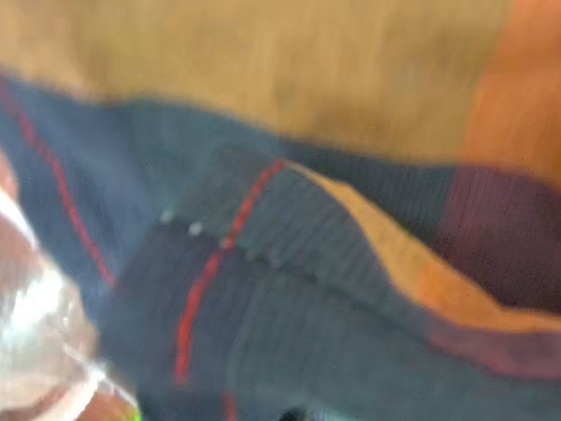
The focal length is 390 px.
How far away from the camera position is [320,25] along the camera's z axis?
0.199 ft

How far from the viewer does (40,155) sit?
91mm

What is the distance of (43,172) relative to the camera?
93mm

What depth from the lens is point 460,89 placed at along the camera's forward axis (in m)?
0.06

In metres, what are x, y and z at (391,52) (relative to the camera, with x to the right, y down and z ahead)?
(0.018, -0.023, 0.059)

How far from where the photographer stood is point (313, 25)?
6.1 centimetres

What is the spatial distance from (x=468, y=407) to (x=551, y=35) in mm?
62

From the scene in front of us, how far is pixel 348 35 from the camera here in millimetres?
60

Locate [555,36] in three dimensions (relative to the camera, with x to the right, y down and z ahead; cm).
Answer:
(4.2, -2.5, 5.1)

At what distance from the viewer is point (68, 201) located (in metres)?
0.10

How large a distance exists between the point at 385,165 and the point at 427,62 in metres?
0.02

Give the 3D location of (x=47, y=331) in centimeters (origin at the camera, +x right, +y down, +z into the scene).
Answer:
(-6.1, 3.1, 12.9)

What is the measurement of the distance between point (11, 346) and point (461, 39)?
14.4 centimetres

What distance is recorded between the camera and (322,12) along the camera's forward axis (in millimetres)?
60

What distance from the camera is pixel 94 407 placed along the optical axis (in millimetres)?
149
